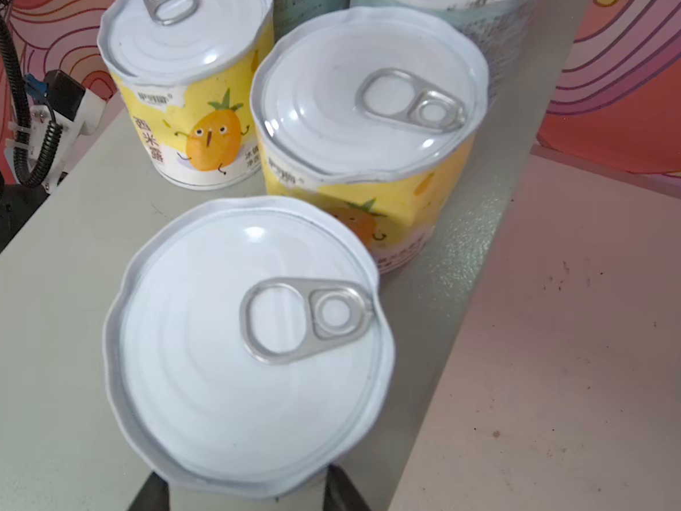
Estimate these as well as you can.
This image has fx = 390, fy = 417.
The spot at pixel column 35, row 489 has a depth from the camera of 12 centimeters.
The distance separating the spot at pixel column 370, row 152 and the spot at pixel column 246, row 386 is roughly 7 centimeters.
The range from the camera to the spot at pixel column 246, row 386 is 9 centimeters.
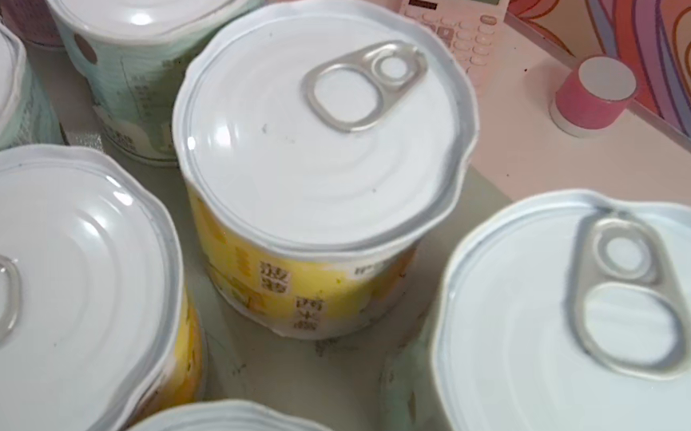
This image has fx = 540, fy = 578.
The spot at pixel column 192, row 128 has a depth from the camera of 13 centimeters.
The distance separating the spot at pixel column 192, row 128 and the spot at pixel column 358, row 51 is roughly 5 centimeters.
The range from the camera to the spot at pixel column 632, row 189 is 66 centimeters.
